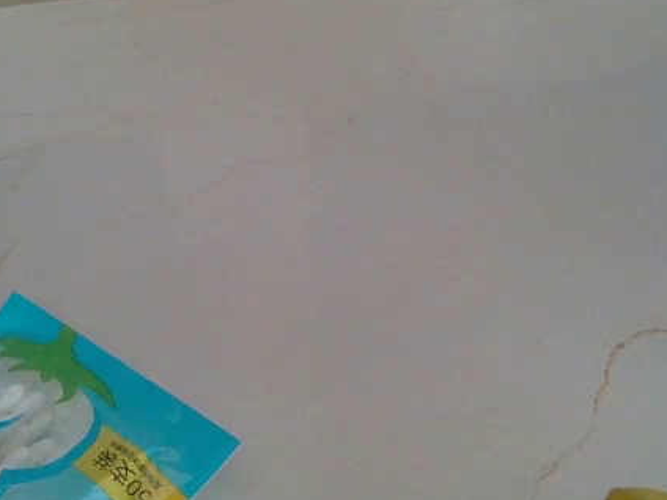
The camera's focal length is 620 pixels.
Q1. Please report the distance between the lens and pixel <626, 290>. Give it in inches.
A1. It's roughly 8.2 inches from the lens.

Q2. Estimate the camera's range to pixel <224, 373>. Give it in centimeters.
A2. Maybe 18.4 centimeters.

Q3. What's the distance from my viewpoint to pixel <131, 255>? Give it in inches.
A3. Around 8.6 inches.

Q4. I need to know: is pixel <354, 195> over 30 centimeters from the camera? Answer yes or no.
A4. No

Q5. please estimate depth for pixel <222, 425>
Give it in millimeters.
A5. Close to 172 millimeters.

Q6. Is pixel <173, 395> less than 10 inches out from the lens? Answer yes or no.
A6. Yes

